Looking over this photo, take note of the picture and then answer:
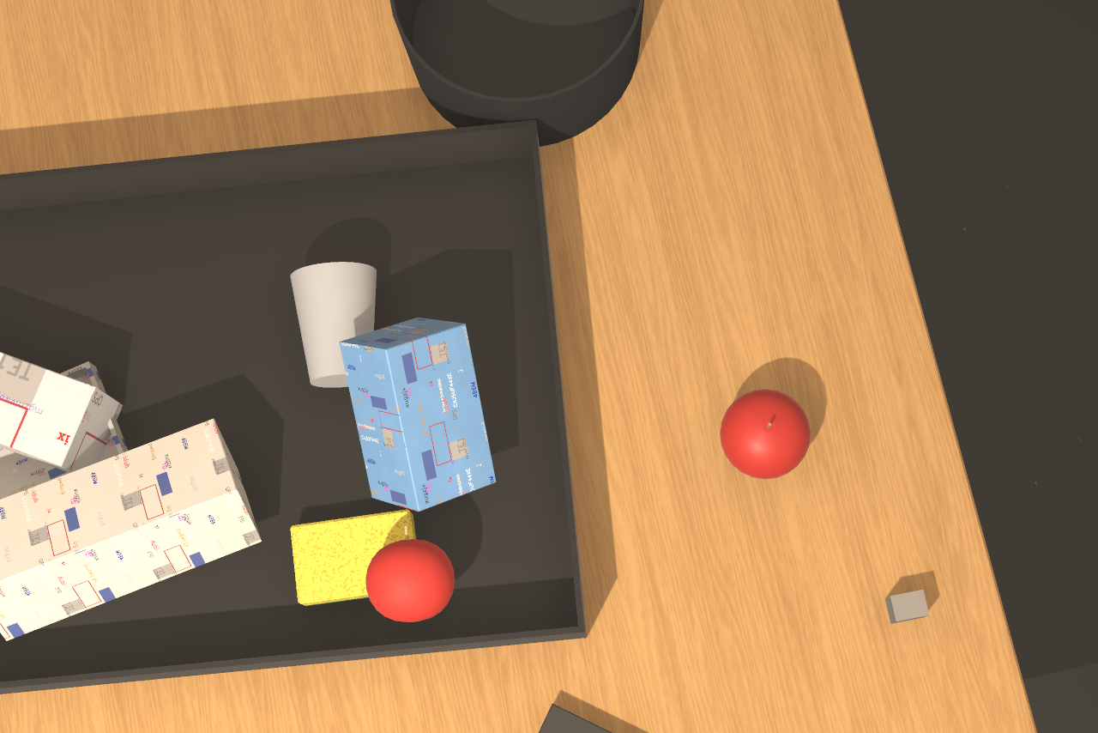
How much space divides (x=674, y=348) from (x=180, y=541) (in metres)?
0.416

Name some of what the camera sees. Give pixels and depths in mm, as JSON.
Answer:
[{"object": "sponge", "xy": [342, 554], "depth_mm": 1351}, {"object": "cup", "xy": [333, 314], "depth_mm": 1355}]

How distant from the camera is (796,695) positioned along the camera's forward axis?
4.416ft

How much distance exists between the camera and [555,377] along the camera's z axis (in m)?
1.329

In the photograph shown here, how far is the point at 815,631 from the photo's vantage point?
4.447 feet

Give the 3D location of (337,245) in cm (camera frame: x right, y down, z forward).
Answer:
(-17.3, -10.0, 143.3)

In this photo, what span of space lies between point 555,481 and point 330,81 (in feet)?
1.275

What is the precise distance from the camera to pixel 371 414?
1.313 metres

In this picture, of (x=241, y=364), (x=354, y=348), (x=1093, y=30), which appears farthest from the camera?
(x=1093, y=30)

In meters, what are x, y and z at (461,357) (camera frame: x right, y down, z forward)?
(-0.066, -0.007, 1.304)

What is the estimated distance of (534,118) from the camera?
137.6 cm

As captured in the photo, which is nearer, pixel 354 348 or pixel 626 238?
pixel 354 348

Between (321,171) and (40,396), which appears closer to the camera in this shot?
(40,396)

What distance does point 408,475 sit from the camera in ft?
4.238

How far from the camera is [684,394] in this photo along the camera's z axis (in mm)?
1399

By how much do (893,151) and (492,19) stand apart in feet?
3.560

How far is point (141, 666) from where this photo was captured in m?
1.367

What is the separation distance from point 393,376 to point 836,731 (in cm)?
43.6
